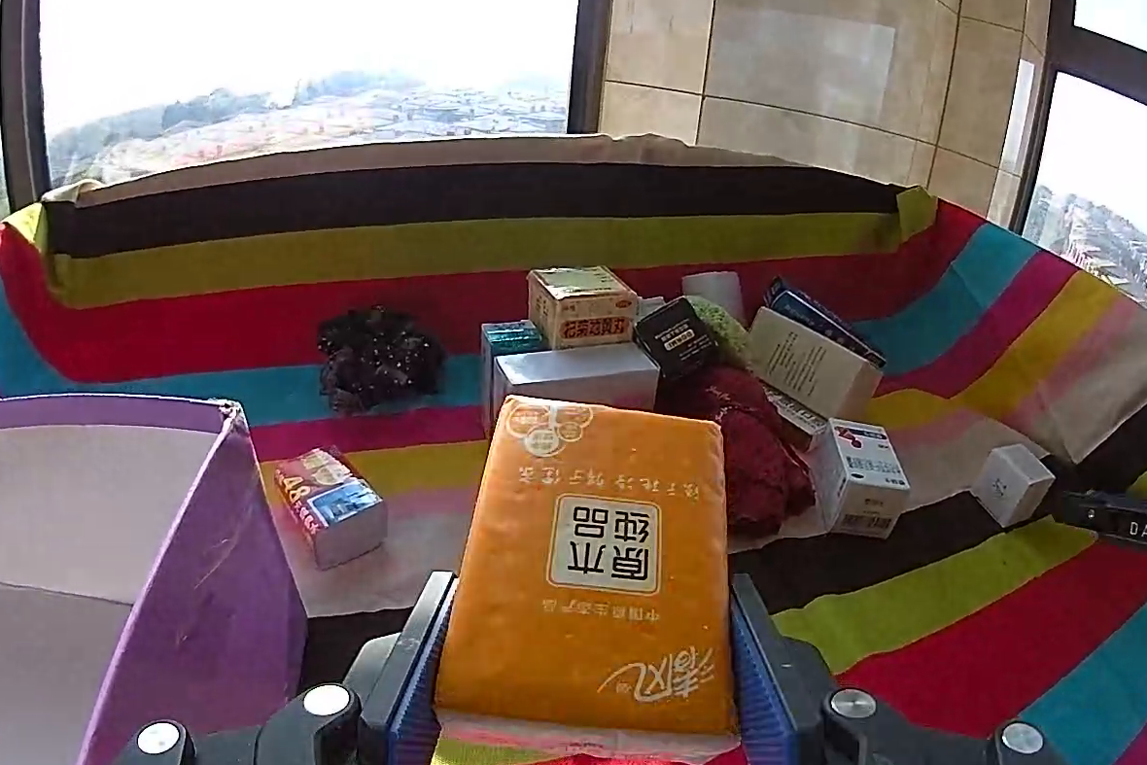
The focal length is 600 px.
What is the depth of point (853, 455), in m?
0.318
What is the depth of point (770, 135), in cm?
68.1
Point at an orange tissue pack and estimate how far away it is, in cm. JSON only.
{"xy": [588, 635], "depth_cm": 9.6}
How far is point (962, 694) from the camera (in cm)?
22.5
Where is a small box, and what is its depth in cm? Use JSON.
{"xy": [1015, 481], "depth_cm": 32.0}
